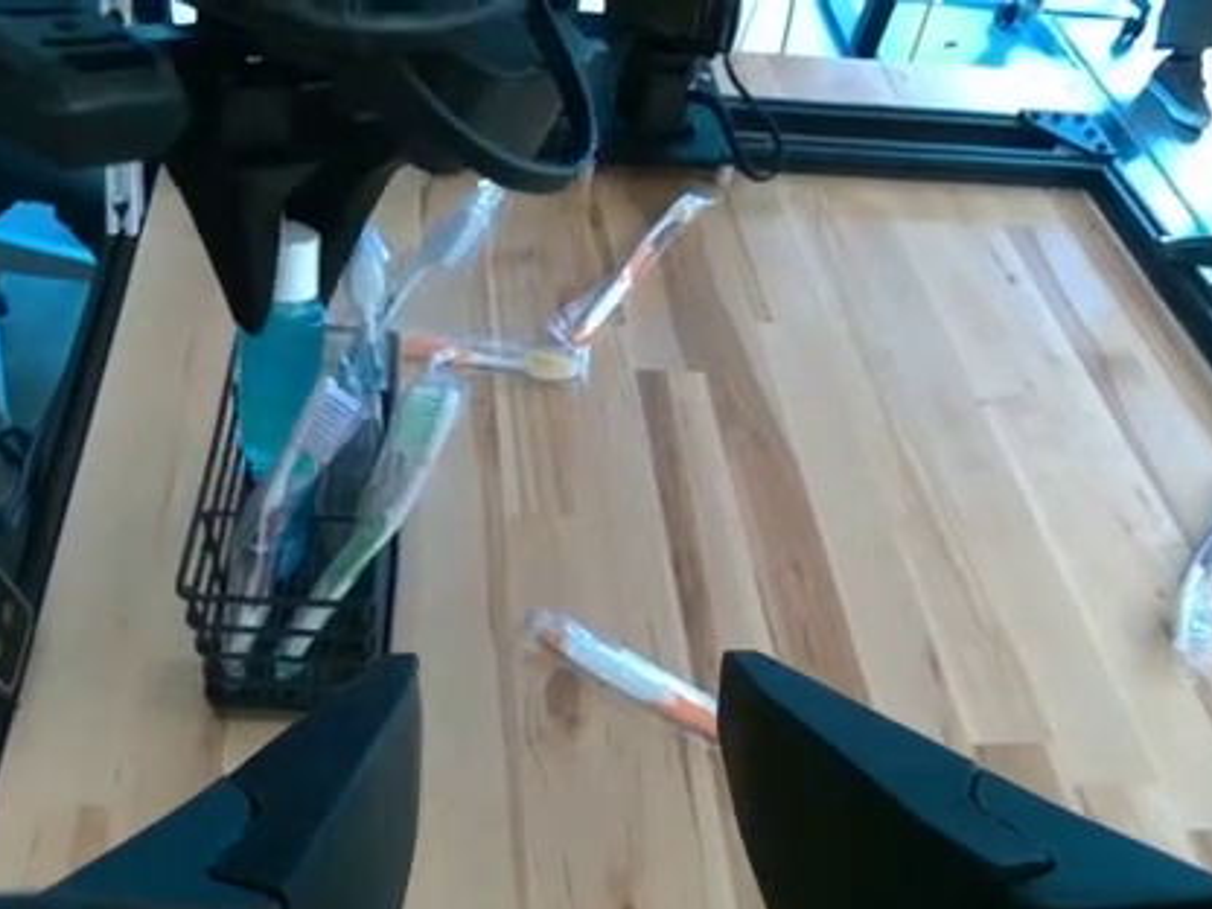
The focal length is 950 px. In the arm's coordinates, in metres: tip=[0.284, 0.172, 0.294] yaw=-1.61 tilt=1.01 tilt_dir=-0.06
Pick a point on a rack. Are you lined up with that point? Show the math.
Rack: pixel (289, 627)
Going straight down, the gripper lands: below the image
Offset right in the image ≈ -0.089 m
Offset up in the image ≈ 0.149 m
Image right, in the arm's axes = (cos(yaw), sin(yaw)) = (cos(-1.61), sin(-1.61)) = (-0.039, -0.999)
Image up, in the arm's axes = (-sin(yaw), cos(yaw)) = (0.999, -0.039)
Move = offset right · image right + offset up · image up = -0.089 · (-0.039, -0.999) + 0.149 · (0.999, -0.039) = (0.152, 0.083) m
New position = tip + move = (0.284, 0.172) + (0.152, 0.083) = (0.436, 0.255) m
Distance to move = √(0.152² + 0.083²) = 0.173 m
Lined up (within 0.02 m)? 0.173 ≥ 0.02, so no
